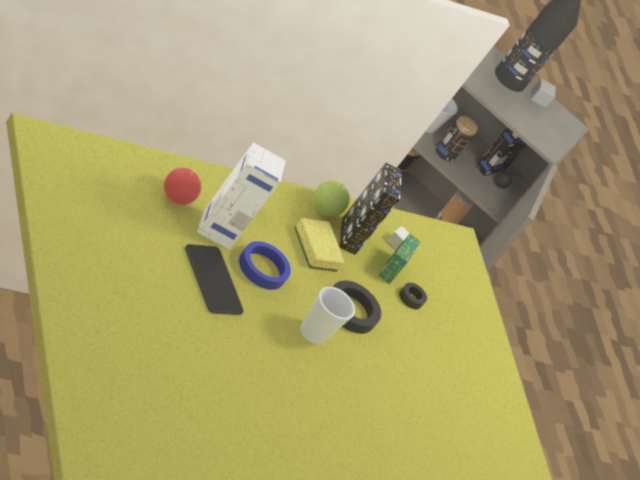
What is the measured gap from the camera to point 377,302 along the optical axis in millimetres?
4224

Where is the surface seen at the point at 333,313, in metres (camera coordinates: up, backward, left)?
(-0.138, -4.098, -0.025)

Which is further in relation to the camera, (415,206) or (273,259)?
(415,206)

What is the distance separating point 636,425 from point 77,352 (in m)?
2.515

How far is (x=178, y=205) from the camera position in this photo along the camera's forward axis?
414.5 cm

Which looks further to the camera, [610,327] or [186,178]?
[610,327]

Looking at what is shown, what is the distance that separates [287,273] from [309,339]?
0.472 ft

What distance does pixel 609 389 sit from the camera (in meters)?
5.938

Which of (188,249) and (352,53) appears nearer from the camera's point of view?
(188,249)

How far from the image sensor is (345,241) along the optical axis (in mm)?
4302

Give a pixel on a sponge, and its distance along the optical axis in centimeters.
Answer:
(319,245), 423.5 centimeters

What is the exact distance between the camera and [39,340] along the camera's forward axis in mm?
3740

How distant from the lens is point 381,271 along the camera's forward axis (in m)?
4.312

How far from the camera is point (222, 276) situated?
13.329 ft

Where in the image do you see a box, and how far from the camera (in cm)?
(399,258), 428.0 cm

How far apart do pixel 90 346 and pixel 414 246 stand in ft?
2.689

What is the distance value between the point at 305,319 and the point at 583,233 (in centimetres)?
243.6

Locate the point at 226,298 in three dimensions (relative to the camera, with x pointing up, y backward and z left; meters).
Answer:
(-0.108, -4.028, 0.173)

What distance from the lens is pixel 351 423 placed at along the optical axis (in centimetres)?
399.2
